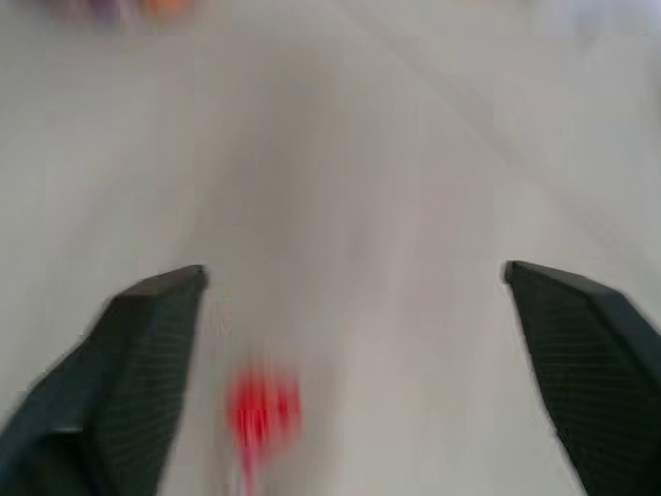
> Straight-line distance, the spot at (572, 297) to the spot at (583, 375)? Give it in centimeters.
around 1.3 centimeters
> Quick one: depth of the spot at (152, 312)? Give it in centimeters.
around 7.3 centimeters
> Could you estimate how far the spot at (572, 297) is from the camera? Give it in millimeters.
around 76 millimeters
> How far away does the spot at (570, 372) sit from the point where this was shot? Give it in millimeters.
around 77 millimeters
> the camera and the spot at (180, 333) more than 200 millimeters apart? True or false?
false
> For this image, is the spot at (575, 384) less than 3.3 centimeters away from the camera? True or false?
false
